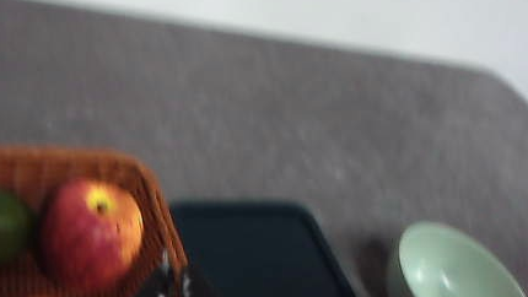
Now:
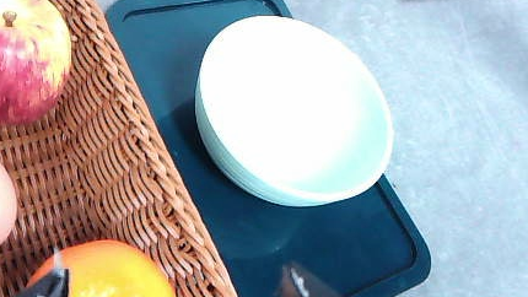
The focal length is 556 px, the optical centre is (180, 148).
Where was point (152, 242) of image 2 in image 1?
out of view
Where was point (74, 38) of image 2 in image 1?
[145, 226]
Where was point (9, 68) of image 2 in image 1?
[96, 244]
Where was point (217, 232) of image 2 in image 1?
out of view
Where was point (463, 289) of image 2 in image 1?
out of view
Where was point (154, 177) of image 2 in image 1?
out of view
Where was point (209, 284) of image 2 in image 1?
out of view
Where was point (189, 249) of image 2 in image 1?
out of view
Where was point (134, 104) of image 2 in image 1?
hidden
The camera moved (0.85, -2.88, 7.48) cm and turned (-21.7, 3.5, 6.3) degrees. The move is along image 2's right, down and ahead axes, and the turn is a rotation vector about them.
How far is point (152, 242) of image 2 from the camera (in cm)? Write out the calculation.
Same point in image 1: out of view, so can't triangulate
Depth ≈ 30.5 cm
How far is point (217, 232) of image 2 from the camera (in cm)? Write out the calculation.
Same point in image 1: out of view, so can't triangulate
Depth ≈ 36.6 cm
